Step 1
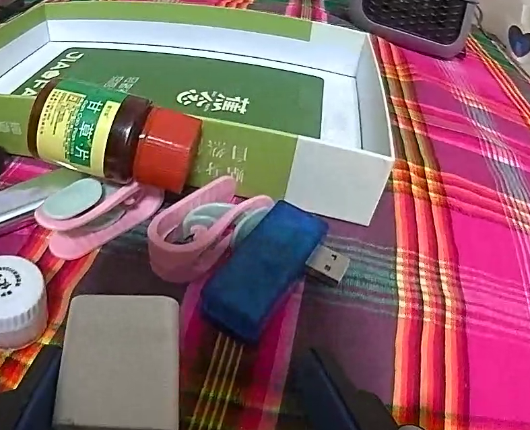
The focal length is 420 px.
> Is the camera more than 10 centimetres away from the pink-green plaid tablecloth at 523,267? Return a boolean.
True
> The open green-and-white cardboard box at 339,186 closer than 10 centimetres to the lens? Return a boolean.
False
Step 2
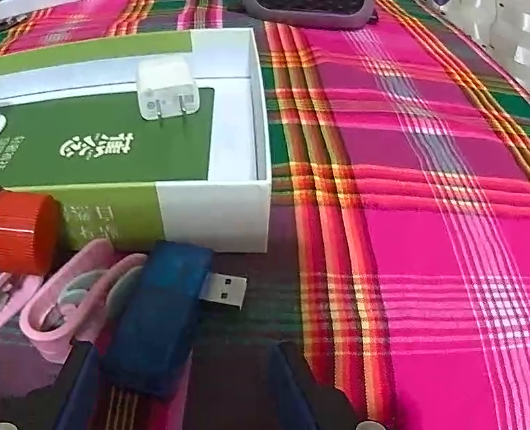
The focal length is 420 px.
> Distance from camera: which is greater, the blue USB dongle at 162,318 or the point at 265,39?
The point at 265,39
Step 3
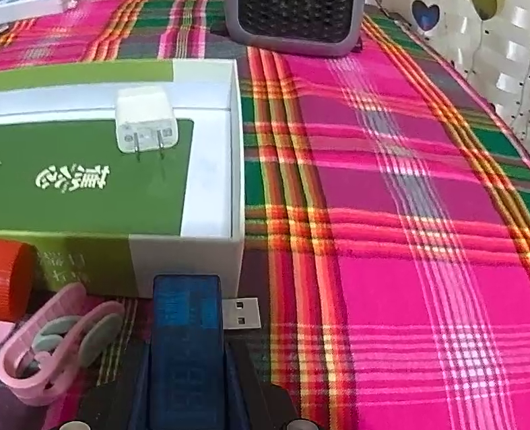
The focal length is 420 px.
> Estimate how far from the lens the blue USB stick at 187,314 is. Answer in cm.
11.9 centimetres
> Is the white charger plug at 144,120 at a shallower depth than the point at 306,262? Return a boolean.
False
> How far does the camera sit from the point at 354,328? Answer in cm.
15.4 centimetres
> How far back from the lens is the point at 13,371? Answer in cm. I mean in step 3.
10.9 centimetres
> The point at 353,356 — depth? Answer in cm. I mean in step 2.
12.9 centimetres
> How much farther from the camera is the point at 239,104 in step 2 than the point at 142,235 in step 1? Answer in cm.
7.9 centimetres
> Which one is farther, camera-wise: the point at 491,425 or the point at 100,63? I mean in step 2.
The point at 100,63
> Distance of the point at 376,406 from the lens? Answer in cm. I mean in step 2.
11.7 centimetres
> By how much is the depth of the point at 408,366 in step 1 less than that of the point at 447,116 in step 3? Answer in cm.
17.0 centimetres
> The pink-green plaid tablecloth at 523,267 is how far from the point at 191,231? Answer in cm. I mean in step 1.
15.5 centimetres
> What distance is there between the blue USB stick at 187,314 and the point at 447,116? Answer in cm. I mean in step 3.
26.8 centimetres
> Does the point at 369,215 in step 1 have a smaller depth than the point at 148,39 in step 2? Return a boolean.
True
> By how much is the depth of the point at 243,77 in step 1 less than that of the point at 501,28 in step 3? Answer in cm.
29.7 centimetres
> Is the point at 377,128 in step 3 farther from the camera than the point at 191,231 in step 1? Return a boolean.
True
